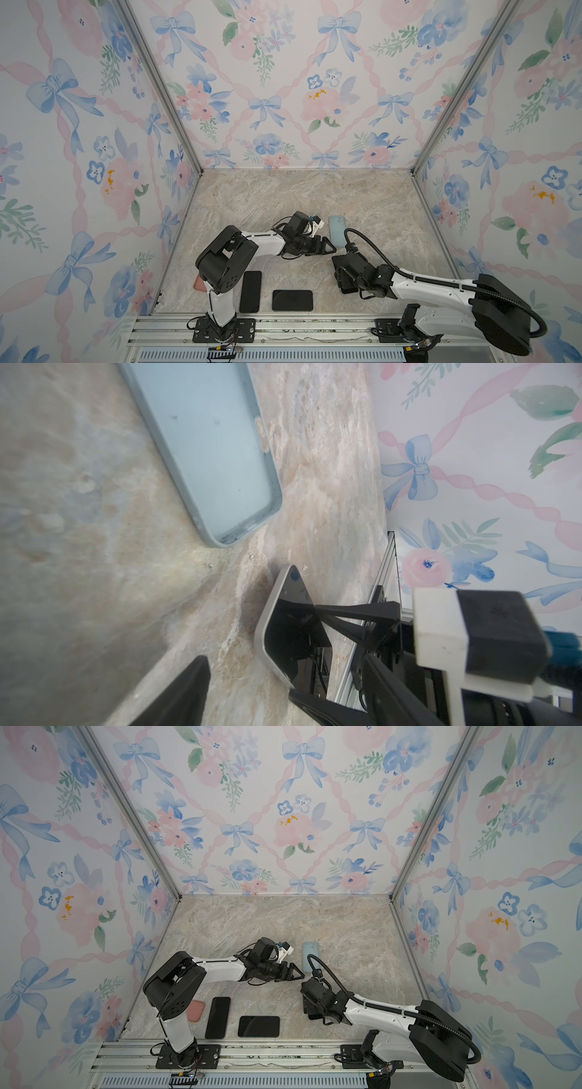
**Question:** What is the remaining forward travel for the fingers to reach the phone seen at (x=290, y=623) in cm? Round it. Spell it out.
**Answer:** six centimetres

